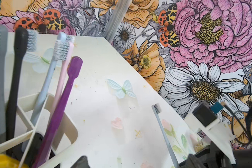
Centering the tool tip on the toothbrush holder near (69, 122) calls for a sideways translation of 8.9 cm to the left.
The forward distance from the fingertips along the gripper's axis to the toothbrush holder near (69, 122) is 7.1 cm.
